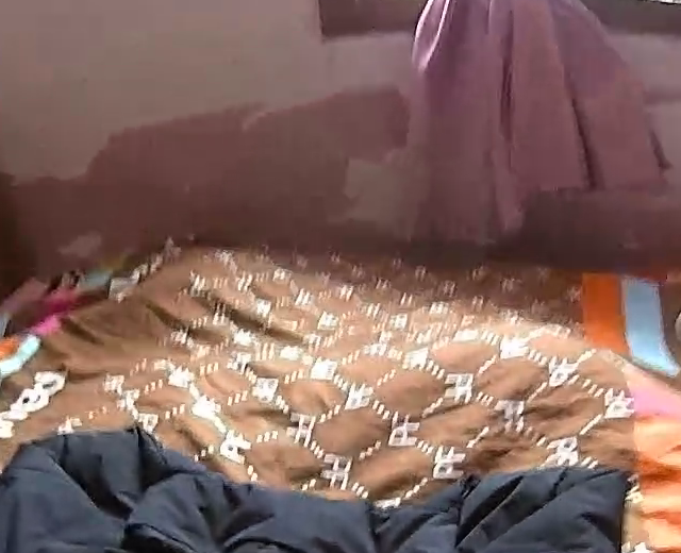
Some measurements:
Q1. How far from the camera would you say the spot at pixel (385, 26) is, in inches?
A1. I'd say 47.7 in.

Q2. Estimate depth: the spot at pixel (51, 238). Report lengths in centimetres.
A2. I'd estimate 149.1 cm.

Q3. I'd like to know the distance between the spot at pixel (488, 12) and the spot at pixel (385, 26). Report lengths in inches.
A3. That's roughly 8.1 in.

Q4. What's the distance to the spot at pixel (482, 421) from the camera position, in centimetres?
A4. Somewhere near 60.1 cm.

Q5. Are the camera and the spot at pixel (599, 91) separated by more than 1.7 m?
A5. No.

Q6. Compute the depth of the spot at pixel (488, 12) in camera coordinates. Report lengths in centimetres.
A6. Close to 110.9 cm.

